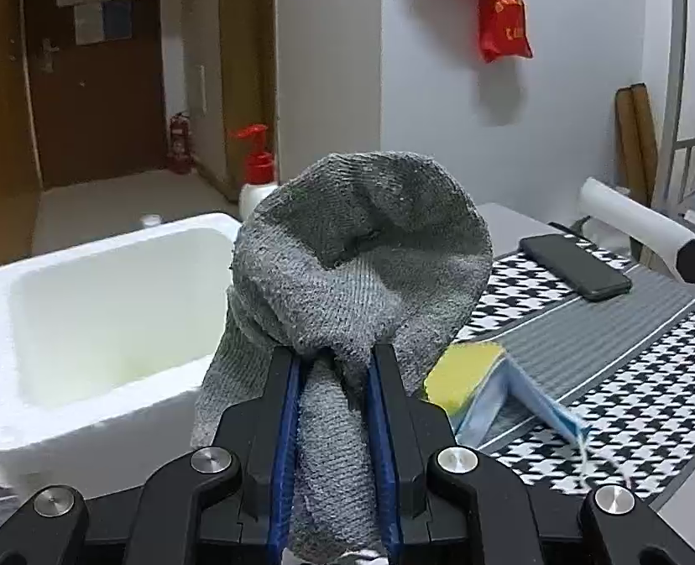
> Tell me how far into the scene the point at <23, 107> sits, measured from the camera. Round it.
275 centimeters.
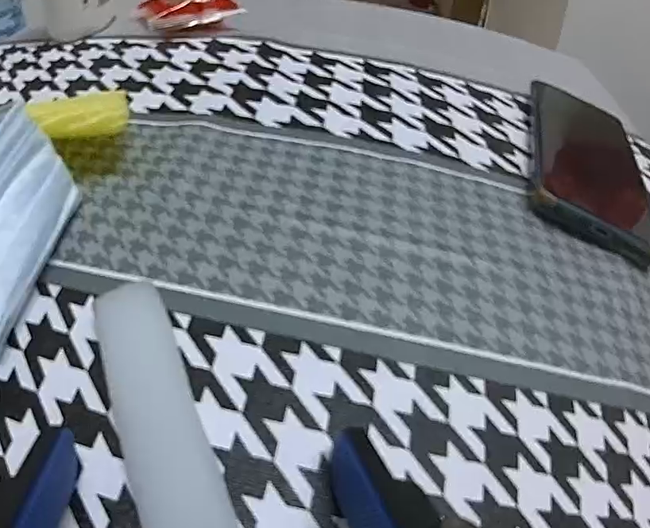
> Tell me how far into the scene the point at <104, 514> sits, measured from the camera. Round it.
10 centimeters.
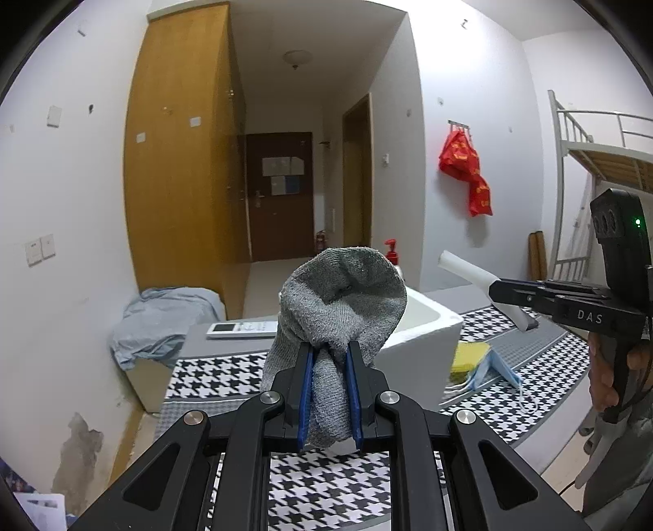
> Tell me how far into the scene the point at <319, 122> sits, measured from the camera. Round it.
342 centimeters.
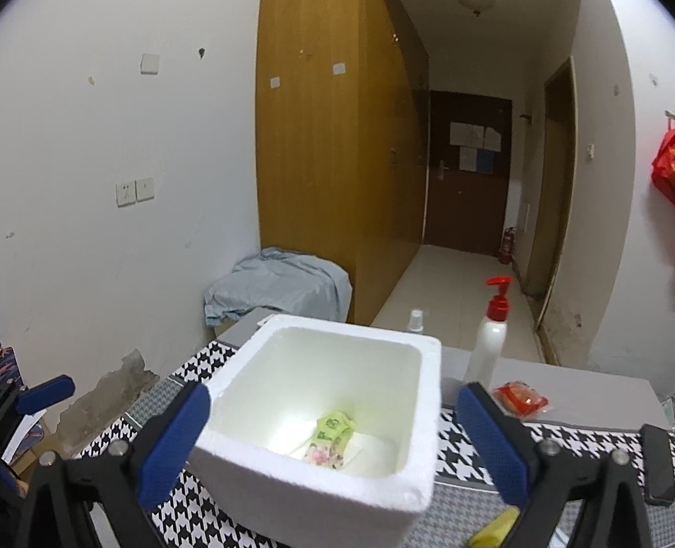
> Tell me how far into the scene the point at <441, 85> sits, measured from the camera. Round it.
305 centimeters.
